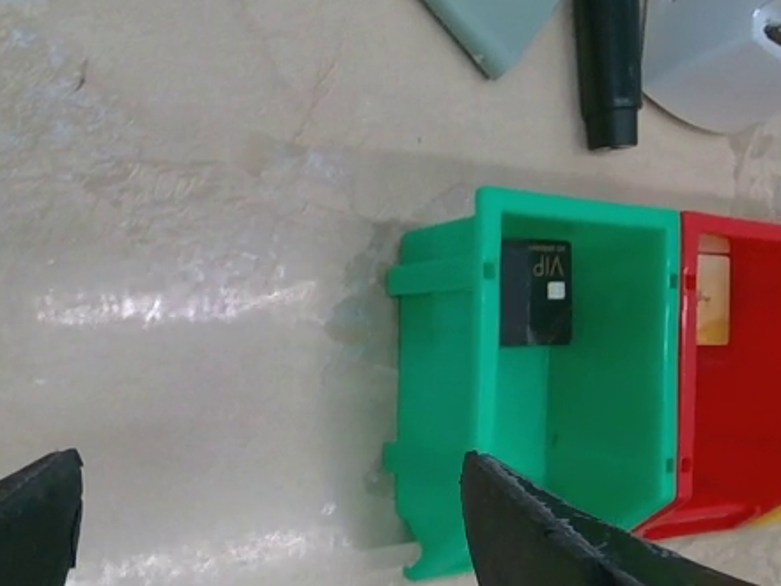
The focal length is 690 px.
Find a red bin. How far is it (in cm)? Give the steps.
Location: (753, 275)
Edge pixels: (727, 528), (770, 225)
Size in the image = sqrt((770 - 727)^2 + (528 - 225)^2) = 306 px
Real size ≈ 17.8 cm
Distance from the camera = focal length * real size / size in the image = 690 * 17.8 / 306 = 40.1 cm
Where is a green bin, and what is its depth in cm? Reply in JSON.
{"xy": [576, 415], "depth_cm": 36.9}
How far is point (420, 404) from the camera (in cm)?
33.4
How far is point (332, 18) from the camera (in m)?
0.34
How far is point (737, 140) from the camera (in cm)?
46.5
